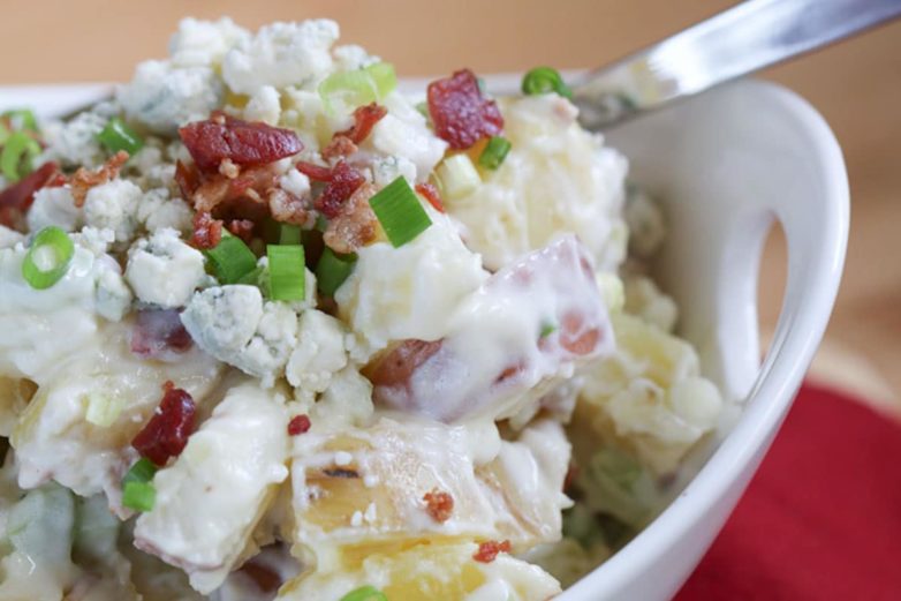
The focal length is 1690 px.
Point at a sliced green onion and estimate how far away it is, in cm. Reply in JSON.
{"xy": [358, 85], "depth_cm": 25.7}
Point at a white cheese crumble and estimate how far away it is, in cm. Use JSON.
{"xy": [243, 329], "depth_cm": 22.6}
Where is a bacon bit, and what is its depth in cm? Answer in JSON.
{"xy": [236, 142], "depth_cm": 24.4}
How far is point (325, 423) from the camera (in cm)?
23.3
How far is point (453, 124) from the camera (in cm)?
26.3
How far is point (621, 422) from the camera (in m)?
0.276
